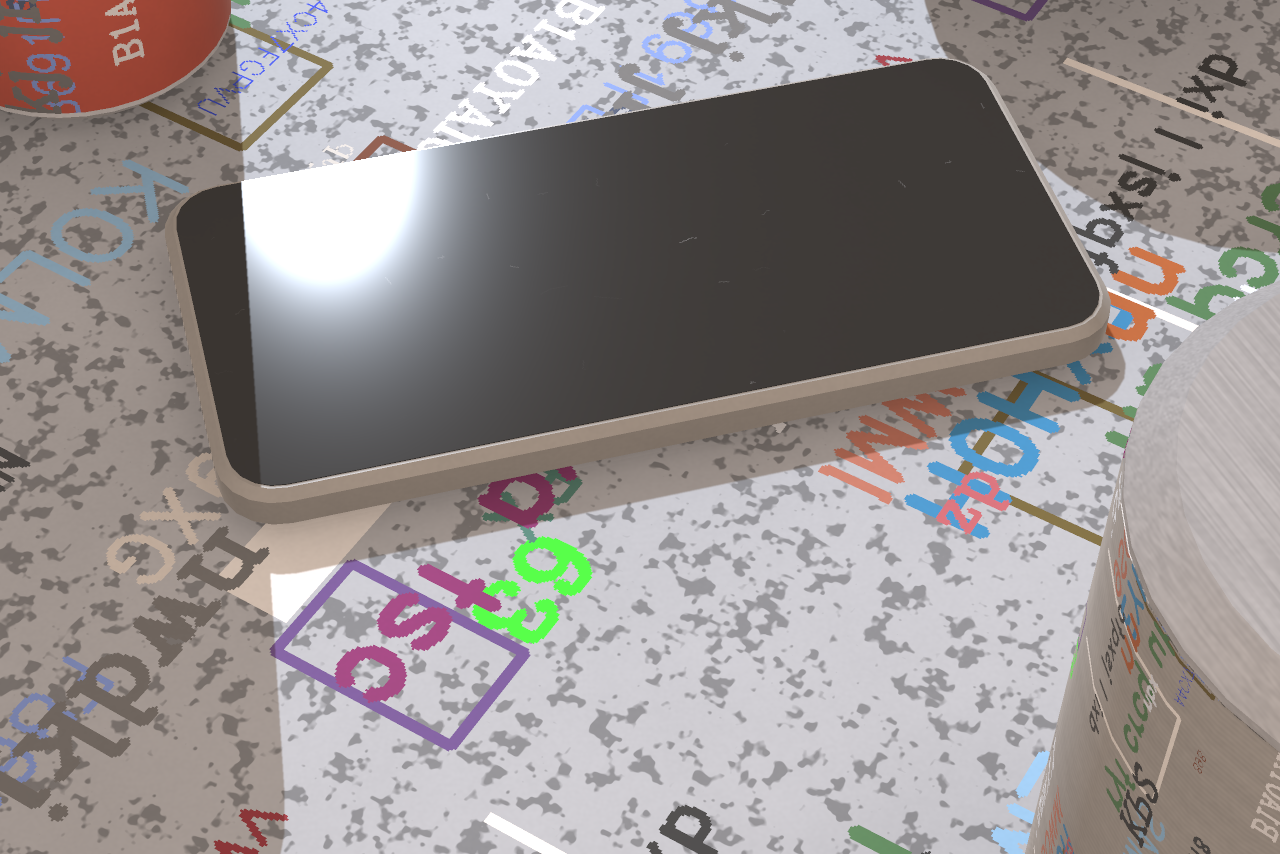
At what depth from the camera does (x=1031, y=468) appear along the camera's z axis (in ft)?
1.235

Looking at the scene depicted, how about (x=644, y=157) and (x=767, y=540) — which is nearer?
(x=767, y=540)

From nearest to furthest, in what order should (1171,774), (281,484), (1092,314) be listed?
1. (1171,774)
2. (281,484)
3. (1092,314)

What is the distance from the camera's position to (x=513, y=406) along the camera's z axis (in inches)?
14.66

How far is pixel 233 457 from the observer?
365 mm

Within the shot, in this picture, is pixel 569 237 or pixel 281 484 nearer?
pixel 281 484

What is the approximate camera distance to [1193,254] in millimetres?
407

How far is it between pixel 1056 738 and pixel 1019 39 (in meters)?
0.212

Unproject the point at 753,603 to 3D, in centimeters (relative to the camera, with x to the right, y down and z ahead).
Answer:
(1.6, 2.6, 35.9)

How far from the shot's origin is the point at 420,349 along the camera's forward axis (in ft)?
1.246

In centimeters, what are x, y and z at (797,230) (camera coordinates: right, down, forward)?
(2.5, -3.2, 39.8)

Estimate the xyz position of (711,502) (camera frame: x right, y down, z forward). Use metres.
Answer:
(0.011, 0.011, 0.371)

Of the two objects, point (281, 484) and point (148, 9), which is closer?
point (281, 484)

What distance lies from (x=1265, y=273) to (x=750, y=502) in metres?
0.098

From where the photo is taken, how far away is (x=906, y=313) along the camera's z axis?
38.6cm

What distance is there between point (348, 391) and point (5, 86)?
3.58 inches

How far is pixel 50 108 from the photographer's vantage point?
418 mm

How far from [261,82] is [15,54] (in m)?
0.043

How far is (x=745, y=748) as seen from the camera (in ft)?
1.125

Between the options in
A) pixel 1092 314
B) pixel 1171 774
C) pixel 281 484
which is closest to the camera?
pixel 1171 774

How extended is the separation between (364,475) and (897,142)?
0.110 m

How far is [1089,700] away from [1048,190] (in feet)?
0.600

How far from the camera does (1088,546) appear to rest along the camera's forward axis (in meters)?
0.367
